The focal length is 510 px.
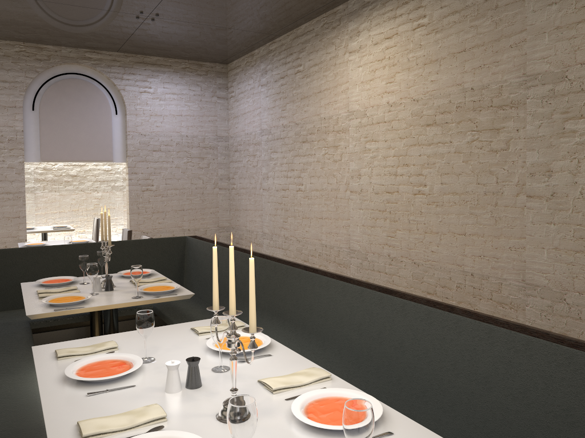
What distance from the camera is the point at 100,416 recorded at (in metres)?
1.80

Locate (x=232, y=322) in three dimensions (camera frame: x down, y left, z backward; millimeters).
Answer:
(438, 209, -1774)

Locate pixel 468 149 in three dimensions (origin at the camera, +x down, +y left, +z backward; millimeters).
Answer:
(-469, -1689, -4866)

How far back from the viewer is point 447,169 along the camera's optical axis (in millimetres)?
5104

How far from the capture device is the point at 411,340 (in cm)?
241

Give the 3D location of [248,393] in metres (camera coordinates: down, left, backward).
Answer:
(0.77, 0.17, -1.97)

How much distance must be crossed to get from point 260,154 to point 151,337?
6278 mm

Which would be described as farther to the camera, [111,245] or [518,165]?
[518,165]

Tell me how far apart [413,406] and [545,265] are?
2421 mm

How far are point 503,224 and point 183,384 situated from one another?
3445 millimetres

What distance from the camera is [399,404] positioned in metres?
2.46

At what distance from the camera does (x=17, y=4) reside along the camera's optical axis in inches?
253

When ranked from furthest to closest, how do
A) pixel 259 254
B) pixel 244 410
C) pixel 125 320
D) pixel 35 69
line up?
pixel 35 69
pixel 125 320
pixel 259 254
pixel 244 410

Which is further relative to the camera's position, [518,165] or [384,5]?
[384,5]

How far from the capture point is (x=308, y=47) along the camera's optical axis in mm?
7325

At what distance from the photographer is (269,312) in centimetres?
367

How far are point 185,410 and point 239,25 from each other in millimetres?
6516

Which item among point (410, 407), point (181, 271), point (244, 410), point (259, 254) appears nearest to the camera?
point (244, 410)

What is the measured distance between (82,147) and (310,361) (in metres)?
7.58

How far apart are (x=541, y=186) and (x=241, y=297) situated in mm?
2649

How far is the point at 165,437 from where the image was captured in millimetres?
1591

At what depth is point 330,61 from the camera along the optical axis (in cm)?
684

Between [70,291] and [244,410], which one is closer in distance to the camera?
[244,410]
